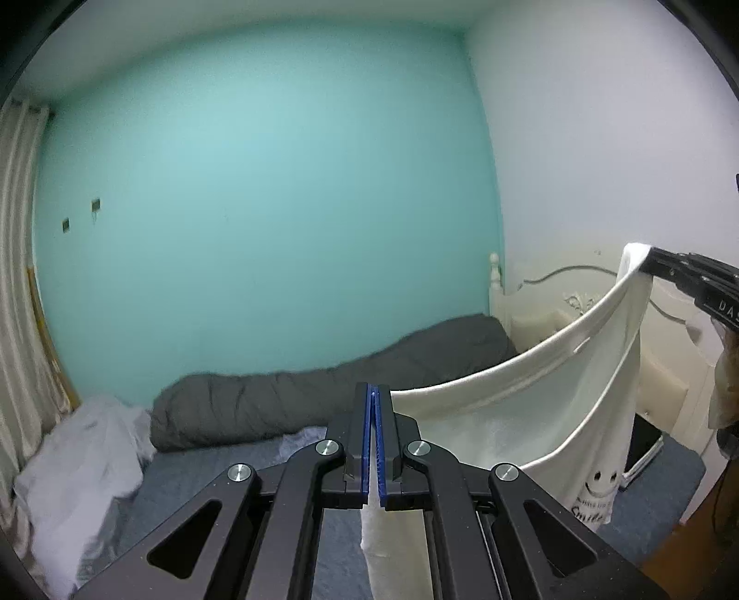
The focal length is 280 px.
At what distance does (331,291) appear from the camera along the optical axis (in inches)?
54.43

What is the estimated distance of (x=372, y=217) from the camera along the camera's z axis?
1353 mm

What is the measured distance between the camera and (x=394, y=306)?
58.81 inches

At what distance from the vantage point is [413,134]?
1299 millimetres

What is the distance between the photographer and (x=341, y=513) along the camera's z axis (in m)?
0.733

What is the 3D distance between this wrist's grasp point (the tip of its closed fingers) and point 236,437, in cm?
116.1

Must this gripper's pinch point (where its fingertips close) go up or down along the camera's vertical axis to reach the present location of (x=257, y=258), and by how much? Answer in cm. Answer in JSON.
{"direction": "up", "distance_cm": 29.7}

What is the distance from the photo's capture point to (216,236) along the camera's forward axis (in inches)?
45.18

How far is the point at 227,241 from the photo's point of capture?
117.2 cm

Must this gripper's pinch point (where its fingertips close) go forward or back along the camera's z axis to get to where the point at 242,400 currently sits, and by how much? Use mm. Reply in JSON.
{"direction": "forward", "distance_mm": 992}

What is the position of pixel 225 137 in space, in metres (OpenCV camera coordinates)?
(-0.678, -0.841, 1.030)

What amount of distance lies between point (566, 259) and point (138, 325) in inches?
82.72

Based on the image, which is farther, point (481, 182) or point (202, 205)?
point (481, 182)

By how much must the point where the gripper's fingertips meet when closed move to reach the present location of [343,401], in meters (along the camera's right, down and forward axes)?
(-0.106, 0.335, 1.050)

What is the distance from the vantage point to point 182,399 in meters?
1.014

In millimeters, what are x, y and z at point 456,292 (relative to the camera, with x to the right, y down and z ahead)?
(503, -128, 1582)

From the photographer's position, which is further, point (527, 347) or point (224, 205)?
point (527, 347)

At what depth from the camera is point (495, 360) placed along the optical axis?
131.9 cm

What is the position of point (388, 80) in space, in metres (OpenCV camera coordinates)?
(0.110, -1.292, 1.175)

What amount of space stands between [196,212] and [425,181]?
1.165 meters

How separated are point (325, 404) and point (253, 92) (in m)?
1.533

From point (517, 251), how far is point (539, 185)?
40.8cm

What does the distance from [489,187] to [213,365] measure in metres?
1.841

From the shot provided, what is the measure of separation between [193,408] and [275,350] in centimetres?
50.7

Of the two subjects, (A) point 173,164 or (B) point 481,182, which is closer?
(A) point 173,164
